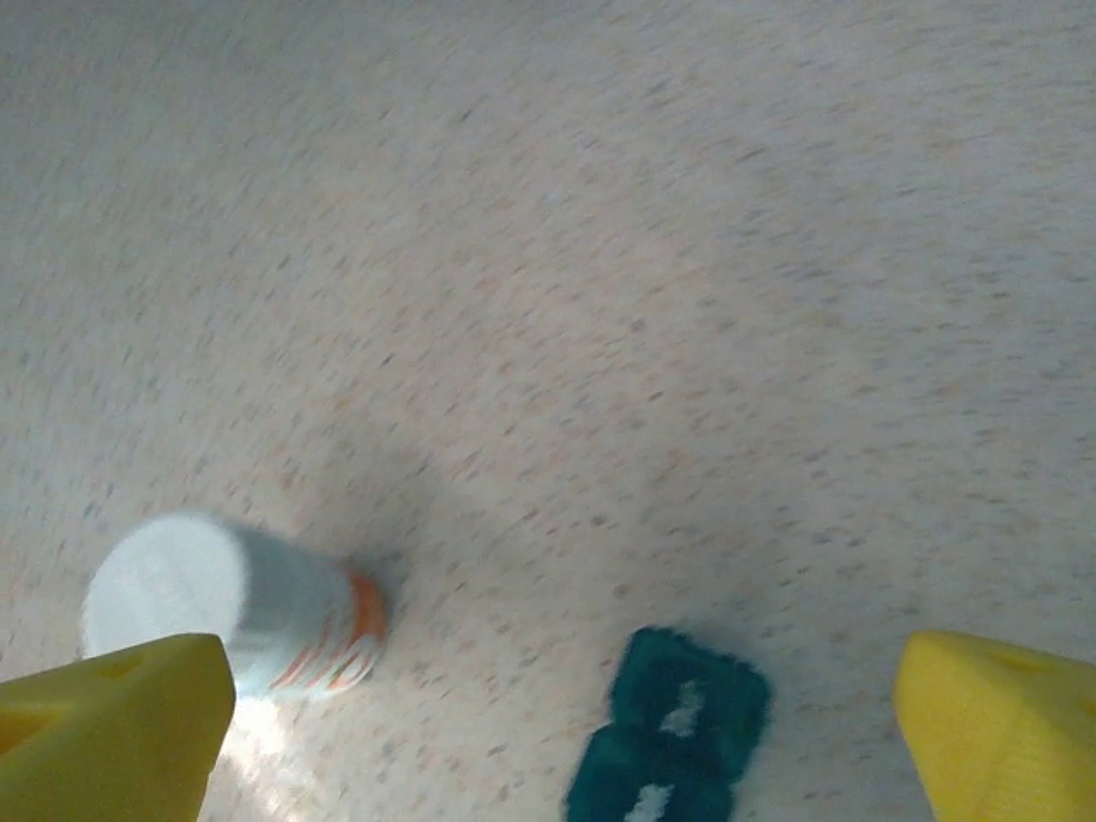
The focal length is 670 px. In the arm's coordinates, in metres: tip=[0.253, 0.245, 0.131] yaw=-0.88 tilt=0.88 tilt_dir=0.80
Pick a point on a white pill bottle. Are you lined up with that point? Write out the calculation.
White pill bottle: at (237, 607)
Going straight down, the gripper lands at: (609, 689)
Offset right in the image ≈ -0.078 m
Offset up in the image ≈ 0.016 m
Image right, in the arm's axes = (cos(yaw), sin(yaw)) = (cos(-0.88), sin(-0.88)) = (0.637, -0.771)
Image up, in the arm's axes = (-sin(yaw), cos(yaw)) = (0.771, 0.637)
Move = offset right × image right + offset up × image up = -0.078 × (0.637, -0.771) + 0.016 × (0.771, 0.637) = (-0.037, 0.070) m
Goal = tip + move = (0.253, 0.245) + (-0.037, 0.070) = (0.216, 0.315) m
Length of the move = √((-0.037)² + 0.070²) = 0.079 m
Lined up (within 0.02 m)? 0.079 ≥ 0.02, so no
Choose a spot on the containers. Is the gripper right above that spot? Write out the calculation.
Containers: at (672, 740)
Going straight down, the gripper lands at: (609, 689)
Offset right in the image ≈ 0.016 m
Offset up in the image ≈ -0.013 m
Image right, in the arm's axes = (cos(yaw), sin(yaw)) = (cos(-0.88), sin(-0.88)) = (0.637, -0.771)
Image up, in the arm's axes = (-sin(yaw), cos(yaw)) = (0.771, 0.637)
Move = offset right × image right + offset up × image up = 0.016 × (0.637, -0.771) + (-0.013) × (0.771, 0.637) = (0.000, -0.021) m
Goal = tip + move = (0.253, 0.245) + (0.000, -0.021) = (0.253, 0.224) m
Length of the move = √(0.000² + (-0.021)²) = 0.021 m
Lined up (within 0.02 m)? 0.021 ≥ 0.02, so no
